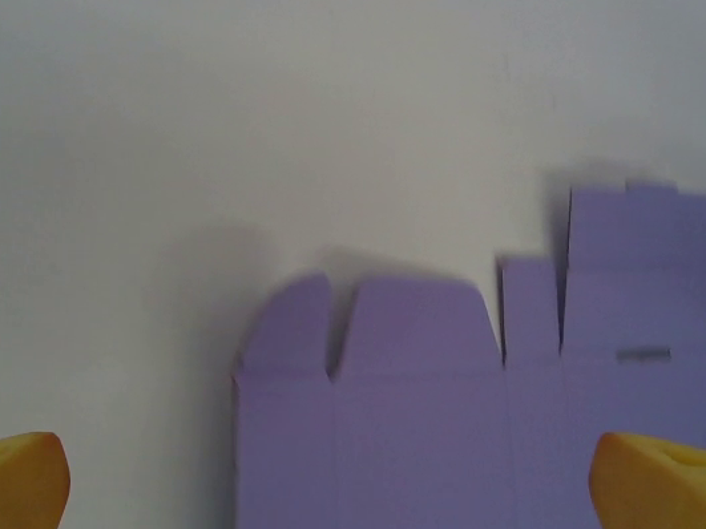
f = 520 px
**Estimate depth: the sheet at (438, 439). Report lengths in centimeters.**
21.6

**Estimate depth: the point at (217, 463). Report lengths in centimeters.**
17.0

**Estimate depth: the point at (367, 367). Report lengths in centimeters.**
20.4

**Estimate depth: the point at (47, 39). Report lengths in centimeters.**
16.3

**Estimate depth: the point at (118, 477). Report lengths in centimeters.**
15.4

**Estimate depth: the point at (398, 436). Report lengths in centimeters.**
20.6

